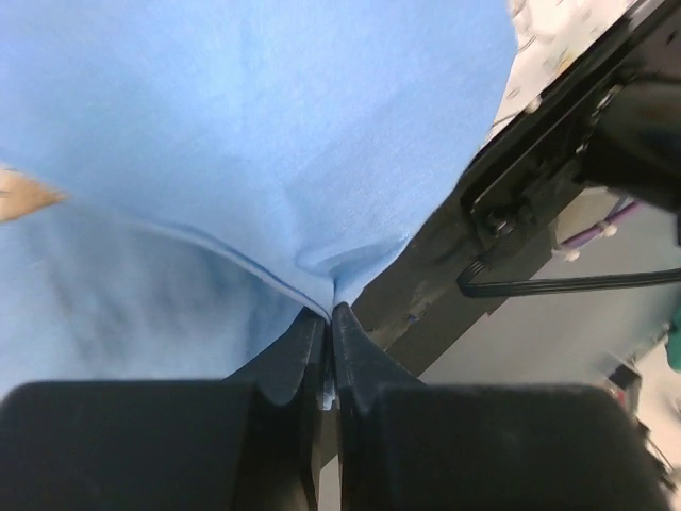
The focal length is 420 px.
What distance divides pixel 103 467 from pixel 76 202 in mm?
119

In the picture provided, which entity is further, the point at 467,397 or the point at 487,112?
the point at 487,112

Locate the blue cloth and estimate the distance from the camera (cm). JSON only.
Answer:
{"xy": [266, 128], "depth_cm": 14.2}

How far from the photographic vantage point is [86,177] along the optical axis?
12.3 cm

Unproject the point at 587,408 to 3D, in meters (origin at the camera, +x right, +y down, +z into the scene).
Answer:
(0.020, 0.011, 0.032)

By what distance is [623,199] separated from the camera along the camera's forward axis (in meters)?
0.31

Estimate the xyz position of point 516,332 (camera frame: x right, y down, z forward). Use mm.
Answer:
(152, 60, 341)

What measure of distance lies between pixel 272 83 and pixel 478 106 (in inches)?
3.41

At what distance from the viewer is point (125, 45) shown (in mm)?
113

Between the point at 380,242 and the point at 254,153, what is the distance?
5.6 centimetres

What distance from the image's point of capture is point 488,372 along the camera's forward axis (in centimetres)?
35.2

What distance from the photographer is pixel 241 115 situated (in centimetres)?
13.7

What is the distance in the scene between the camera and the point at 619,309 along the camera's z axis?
44.4 cm

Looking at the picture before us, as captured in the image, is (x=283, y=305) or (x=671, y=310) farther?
(x=671, y=310)

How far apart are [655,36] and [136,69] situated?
10.47 inches

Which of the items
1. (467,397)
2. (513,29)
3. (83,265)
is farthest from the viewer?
(513,29)

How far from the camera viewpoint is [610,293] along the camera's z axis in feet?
1.33

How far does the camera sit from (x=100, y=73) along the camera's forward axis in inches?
4.46
